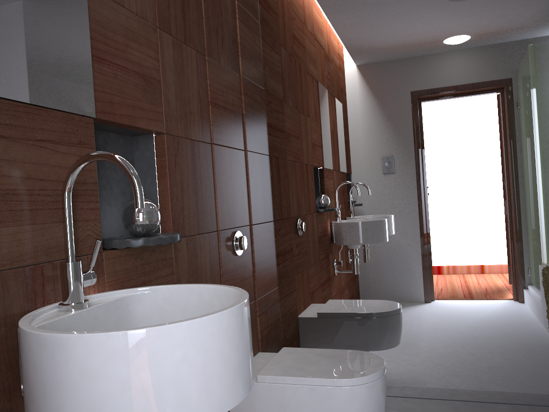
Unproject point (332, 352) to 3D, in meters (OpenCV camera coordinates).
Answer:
(0.23, 0.58, 1.87)

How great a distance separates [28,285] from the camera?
3.01ft

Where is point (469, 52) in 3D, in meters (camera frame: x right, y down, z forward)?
(0.83, -0.65, 2.01)

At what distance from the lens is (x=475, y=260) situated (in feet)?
6.64

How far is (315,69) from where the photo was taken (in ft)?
7.28

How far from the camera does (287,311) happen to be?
7.54ft

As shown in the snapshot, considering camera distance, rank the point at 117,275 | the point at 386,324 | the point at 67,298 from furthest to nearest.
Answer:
the point at 386,324
the point at 117,275
the point at 67,298

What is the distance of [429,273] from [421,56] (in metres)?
0.95

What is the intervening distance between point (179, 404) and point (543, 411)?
1789 mm

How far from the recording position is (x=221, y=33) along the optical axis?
1863mm

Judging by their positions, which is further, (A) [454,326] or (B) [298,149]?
(B) [298,149]

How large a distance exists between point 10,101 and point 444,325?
1849 mm

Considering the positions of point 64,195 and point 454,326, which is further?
point 454,326

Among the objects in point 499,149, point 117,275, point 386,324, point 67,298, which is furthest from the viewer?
point 386,324

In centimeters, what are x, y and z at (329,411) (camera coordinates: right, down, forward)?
(19, 69, 160)

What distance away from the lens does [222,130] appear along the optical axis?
182 cm

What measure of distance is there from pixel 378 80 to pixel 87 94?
4.58ft

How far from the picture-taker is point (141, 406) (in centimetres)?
71

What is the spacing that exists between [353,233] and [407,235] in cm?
24

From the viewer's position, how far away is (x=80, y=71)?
3.56 feet

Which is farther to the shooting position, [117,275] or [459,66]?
[459,66]

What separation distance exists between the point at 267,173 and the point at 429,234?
78cm

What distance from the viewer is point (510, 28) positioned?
1.96m
